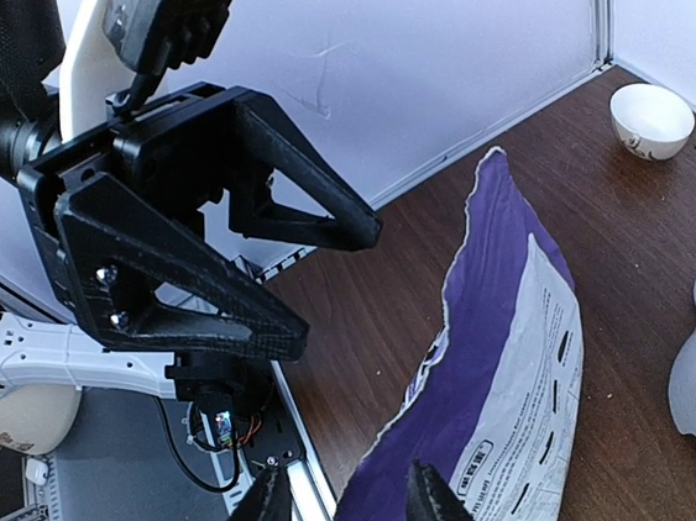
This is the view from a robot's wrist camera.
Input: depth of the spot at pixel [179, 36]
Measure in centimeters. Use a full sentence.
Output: The estimated depth of the spot at pixel [179, 36] from the camera is 10.4 cm.
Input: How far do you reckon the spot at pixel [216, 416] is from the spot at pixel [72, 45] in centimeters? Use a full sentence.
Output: From the spot at pixel [216, 416] to the spot at pixel [72, 45] it is 48.0 cm.
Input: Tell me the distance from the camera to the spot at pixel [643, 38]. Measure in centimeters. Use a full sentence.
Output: The depth at the spot at pixel [643, 38] is 49.9 cm.
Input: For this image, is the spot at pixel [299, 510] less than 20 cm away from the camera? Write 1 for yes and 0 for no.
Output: 0
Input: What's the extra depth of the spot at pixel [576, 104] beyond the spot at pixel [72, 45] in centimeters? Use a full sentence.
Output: Along the optical axis, the spot at pixel [576, 104] is offset behind the spot at pixel [72, 45] by 44.8 cm.
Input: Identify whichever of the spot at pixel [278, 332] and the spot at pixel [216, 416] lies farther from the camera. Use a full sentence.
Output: In terms of distance to the camera, between the spot at pixel [278, 332] and the spot at pixel [216, 416] the larger belongs to the spot at pixel [216, 416].
